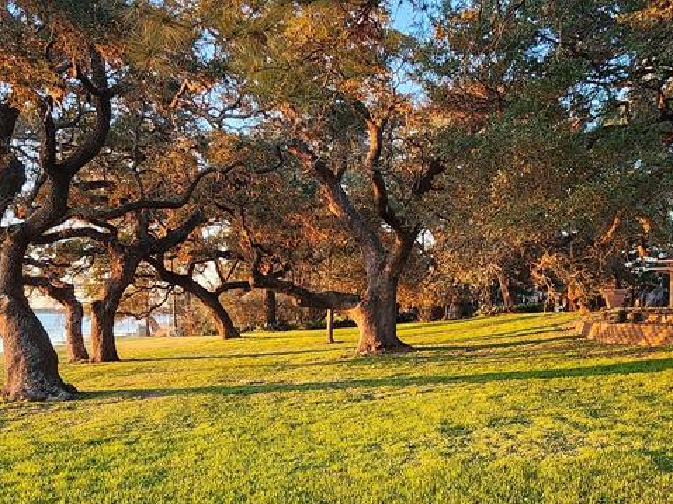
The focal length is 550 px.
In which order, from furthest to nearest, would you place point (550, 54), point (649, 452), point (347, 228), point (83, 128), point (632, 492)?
point (347, 228)
point (83, 128)
point (550, 54)
point (649, 452)
point (632, 492)

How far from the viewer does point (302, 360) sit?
14948 millimetres

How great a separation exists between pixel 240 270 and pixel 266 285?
8370mm

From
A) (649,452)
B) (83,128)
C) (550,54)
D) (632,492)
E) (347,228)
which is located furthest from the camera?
(347,228)

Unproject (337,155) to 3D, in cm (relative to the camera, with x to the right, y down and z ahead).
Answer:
(13, -231, 1415)

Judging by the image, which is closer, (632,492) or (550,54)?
(632,492)

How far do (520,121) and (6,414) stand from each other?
934 cm

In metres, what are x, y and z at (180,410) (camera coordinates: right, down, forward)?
(-2.35, 2.49, 8.40)

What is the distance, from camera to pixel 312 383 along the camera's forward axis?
1034 centimetres

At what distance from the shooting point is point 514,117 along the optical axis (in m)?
8.77

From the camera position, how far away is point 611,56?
27.7ft

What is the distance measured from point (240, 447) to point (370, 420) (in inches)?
68.8

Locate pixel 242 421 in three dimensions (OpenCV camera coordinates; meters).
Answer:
(-1.23, 2.33, 7.29)

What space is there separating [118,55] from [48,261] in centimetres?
1214

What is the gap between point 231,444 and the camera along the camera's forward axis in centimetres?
606

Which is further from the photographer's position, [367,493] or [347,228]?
[347,228]

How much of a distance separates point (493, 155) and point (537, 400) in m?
4.47

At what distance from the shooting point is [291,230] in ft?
59.1

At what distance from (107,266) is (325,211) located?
27.9ft

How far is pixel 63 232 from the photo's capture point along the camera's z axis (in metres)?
12.4

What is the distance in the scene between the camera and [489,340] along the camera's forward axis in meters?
17.5

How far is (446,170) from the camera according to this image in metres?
13.8
